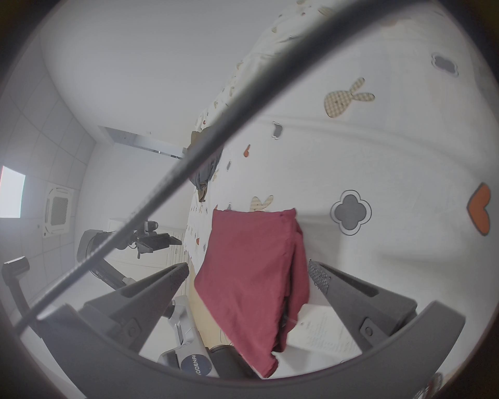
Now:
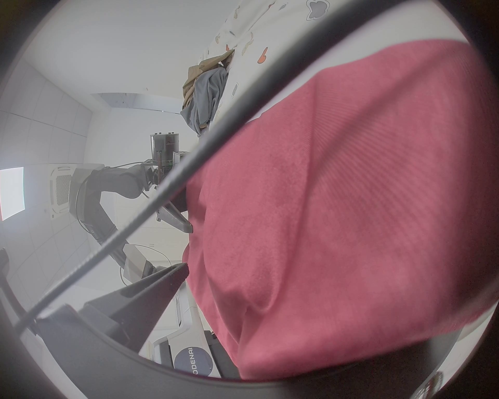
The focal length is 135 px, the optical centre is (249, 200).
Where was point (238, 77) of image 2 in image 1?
[230, 155]
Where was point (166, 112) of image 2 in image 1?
[164, 155]
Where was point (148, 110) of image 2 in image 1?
[147, 150]
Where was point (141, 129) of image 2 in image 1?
[139, 168]
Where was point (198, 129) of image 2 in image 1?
[199, 185]
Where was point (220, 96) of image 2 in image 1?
[217, 163]
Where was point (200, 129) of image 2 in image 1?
[200, 185]
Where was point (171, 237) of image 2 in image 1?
hidden
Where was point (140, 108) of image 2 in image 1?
[140, 148]
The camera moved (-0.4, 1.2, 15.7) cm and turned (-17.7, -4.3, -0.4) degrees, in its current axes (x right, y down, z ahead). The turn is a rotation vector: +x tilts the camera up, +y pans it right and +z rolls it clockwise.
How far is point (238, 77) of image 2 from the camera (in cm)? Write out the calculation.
In image 1: (230, 155)
Lens distortion: too large to triangulate
Depth by eye ≈ 29.9 cm
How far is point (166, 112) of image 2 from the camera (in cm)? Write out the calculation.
In image 1: (164, 155)
Lens distortion: too large to triangulate
Depth by eye ≈ 258.1 cm
